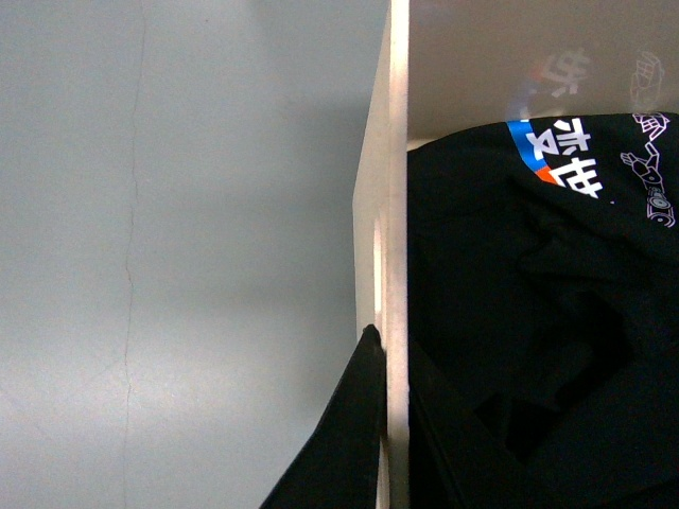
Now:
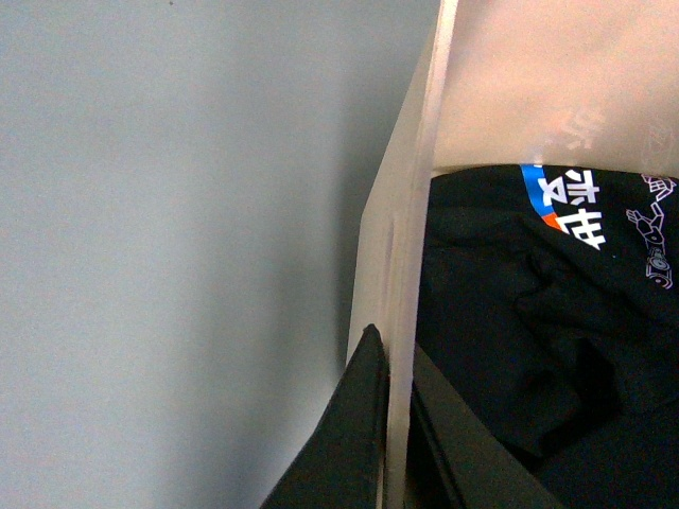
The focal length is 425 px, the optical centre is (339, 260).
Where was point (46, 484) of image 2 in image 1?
out of view
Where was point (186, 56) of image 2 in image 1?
[119, 90]
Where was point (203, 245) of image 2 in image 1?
[169, 266]
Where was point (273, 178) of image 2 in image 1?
[223, 190]
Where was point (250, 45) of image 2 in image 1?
[178, 68]
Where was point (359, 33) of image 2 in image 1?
[279, 38]
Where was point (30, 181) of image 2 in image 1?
out of view
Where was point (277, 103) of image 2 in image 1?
[214, 119]
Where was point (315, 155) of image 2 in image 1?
[259, 161]
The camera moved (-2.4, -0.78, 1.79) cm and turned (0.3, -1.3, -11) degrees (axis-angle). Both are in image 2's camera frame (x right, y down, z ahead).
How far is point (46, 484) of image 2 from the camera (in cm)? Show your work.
In image 1: out of view, so can't triangulate
Depth ≈ 30.3 cm
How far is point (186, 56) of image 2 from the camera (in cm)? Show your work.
In image 1: (119, 90)
Lens distortion: small
Without the rotation = (119, 90) rotated by (-0.3, 1.3, 11) degrees = (167, 57)
Disparity in x = 167 - 186 = -19 px
Pixels from centre = 167 - 339 = -172 px
Depth = (focal length · move right - pixels from centre · move ahead) / disparity = (425 · (-2.4) - (-172) · 1.79) / (-19) = (-1020 - (-307.88)) / (-19) = -712.12 / (-19) = 37.5 cm
